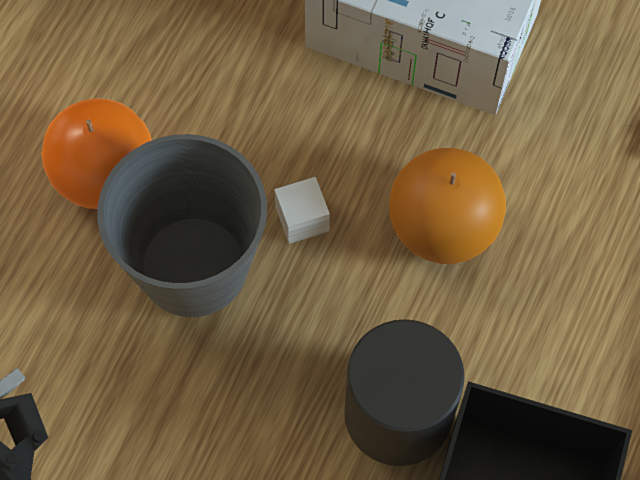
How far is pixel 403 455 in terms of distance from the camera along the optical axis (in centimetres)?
75.6

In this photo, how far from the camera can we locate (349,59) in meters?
0.87

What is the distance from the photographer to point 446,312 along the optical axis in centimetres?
81.2

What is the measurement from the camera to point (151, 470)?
0.78 meters

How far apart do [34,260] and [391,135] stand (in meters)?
0.22

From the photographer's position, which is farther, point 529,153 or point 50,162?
point 529,153

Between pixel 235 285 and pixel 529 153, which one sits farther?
pixel 529 153

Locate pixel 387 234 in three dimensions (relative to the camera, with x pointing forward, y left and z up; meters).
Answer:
(0.830, -0.038, 0.003)

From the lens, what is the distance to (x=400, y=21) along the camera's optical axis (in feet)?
2.66

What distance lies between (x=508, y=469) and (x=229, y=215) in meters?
0.20

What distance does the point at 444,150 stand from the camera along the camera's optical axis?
0.80m

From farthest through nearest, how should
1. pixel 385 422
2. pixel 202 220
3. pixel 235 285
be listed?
pixel 202 220 > pixel 235 285 > pixel 385 422

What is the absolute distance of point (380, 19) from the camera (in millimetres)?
816

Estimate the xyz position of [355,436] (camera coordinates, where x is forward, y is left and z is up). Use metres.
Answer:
(0.768, -0.019, -0.103)

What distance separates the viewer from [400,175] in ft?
2.62

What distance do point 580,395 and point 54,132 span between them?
319 mm

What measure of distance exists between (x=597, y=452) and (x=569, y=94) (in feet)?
0.73

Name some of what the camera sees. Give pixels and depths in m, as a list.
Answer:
- block (302, 210): 0.809 m
